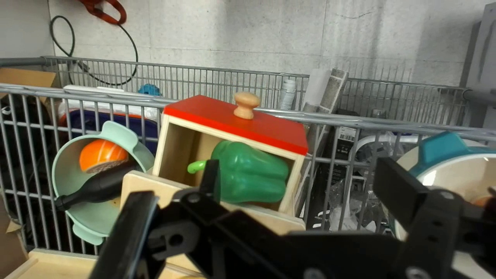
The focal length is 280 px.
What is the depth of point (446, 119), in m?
0.874
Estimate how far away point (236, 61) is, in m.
0.981
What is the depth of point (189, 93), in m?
0.994
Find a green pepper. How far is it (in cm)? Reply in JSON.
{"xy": [254, 171], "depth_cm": 19.3}
